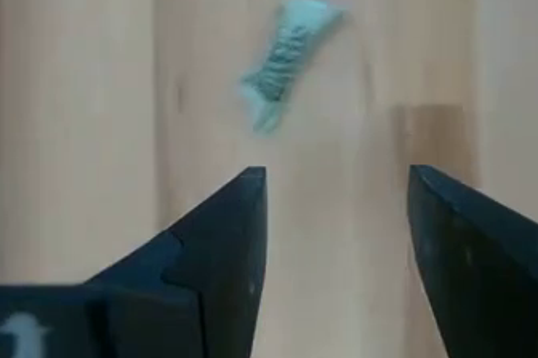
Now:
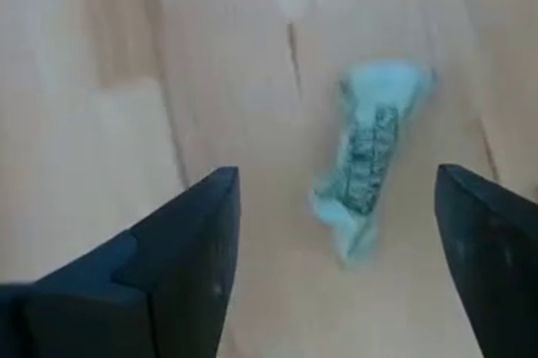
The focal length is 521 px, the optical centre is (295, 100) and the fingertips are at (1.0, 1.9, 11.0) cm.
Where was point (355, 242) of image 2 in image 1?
[263, 119]
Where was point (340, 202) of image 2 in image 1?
[257, 87]
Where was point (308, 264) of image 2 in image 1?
[226, 127]
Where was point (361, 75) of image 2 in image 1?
[292, 3]
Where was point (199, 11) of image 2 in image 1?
out of view
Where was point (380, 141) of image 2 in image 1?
[293, 48]
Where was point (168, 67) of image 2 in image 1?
out of view
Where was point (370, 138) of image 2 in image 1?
[286, 44]
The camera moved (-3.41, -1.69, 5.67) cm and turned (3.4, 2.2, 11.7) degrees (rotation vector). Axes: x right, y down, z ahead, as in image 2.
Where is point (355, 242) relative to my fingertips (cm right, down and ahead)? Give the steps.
Same point in image 1: (263, 119)
Lens distortion: small
With the camera's turn undone = (263, 119) rotated by (-3.4, -2.2, -11.7) degrees = (251, 158)
Disparity in x = 251 − 355 = -104 px
Pixels from centre = 251 − 295 = -44 px
Depth = (focal length × move right − pixels from centre × move ahead) / disparity = (521 × (-3.41) − (-44) × 5.67) / (-104) = (-1776.61 − (-249.48)) / (-104) = -1527.13 / (-104) = 14.7 cm
Right of the camera = (x − centre x) × depth / focal length = (355 − 295) × 14.7 / 521 = 1.7 cm
Down from the camera = (y − centre y) × depth / focal length = (242 − 100) × 14.7 / 521 = 4.0 cm
Offset = (right, down, depth) − fingertips = (1.7, 4.0, 14.7) − (1.0, 1.9, 11.0) = (0.7, 2.1, 3.7) cm
Between the fingers? no
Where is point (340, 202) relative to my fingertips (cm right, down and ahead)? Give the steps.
Same point in image 1: (257, 87)
Lens distortion: small
With the camera's turn undone = (257, 87) rotated by (-3.4, -2.2, -11.7) degrees = (238, 128)
Disparity in x = 238 − 340 = -102 px
Pixels from centre = 238 − 295 = -57 px
Depth = (focal length × move right − pixels from centre × move ahead) / disparity = (521 × (-3.41) − (-57) × 5.67) / (-102) = (-1776.61 − (-323.19)) / (-102) = -1453.42 / (-102) = 14.2 cm
Right of the camera = (x − centre x) × depth / focal length = (340 − 295) × 14.2 / 521 = 1.2 cm
Down from the camera = (y − centre y) × depth / focal length = (202 − 100) × 14.2 / 521 = 2.8 cm
Offset = (right, down, depth) − fingertips = (1.2, 2.8, 14.2) − (1.0, 1.9, 11.0) = (0.2, 0.9, 3.2) cm
Between the fingers? no
